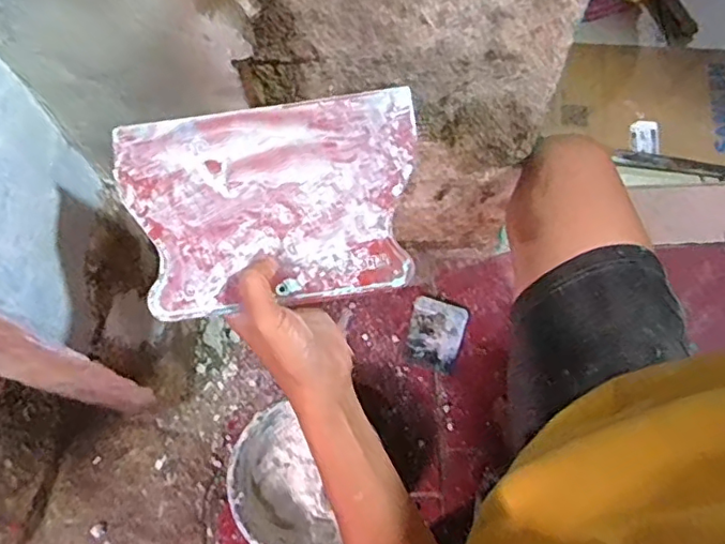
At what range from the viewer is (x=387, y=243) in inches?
16.29

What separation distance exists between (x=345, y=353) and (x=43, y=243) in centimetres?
27.8

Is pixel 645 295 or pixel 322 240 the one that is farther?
pixel 645 295

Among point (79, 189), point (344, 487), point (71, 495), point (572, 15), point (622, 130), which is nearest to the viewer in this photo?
point (344, 487)

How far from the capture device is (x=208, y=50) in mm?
462

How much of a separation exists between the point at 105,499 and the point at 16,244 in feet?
1.574

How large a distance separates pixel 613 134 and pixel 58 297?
1008 mm

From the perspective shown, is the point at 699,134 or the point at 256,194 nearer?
the point at 256,194

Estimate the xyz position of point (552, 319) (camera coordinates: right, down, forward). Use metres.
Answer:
(0.196, 0.049, 0.628)

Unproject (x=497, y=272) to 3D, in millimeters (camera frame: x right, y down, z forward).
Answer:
(203, 1, 913)

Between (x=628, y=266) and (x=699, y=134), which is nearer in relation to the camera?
(x=628, y=266)

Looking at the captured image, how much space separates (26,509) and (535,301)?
0.738 m

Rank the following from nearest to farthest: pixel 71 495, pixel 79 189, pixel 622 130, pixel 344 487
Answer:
pixel 344 487, pixel 79 189, pixel 71 495, pixel 622 130

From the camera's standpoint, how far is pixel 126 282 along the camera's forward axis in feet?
2.105

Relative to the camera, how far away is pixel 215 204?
1.382 feet

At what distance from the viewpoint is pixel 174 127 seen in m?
0.430

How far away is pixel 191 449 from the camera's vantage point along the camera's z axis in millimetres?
830

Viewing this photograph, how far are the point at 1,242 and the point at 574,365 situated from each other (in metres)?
0.528

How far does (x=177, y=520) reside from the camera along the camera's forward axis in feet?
2.589

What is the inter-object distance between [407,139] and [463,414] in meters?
0.525

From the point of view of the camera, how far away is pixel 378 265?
1.346ft

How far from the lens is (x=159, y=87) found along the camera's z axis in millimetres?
497

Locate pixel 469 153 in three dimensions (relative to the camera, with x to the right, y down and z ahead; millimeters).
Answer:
(121, -134, 686)
